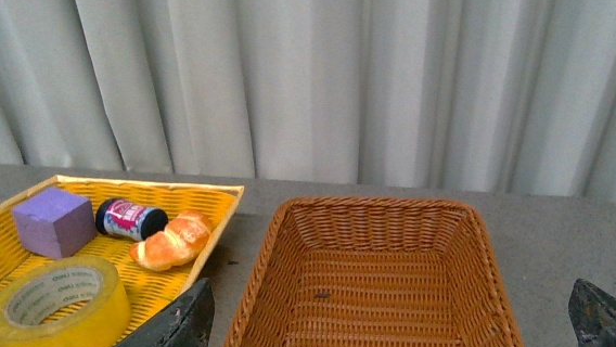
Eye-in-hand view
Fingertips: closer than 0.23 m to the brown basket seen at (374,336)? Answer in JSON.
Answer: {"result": false}
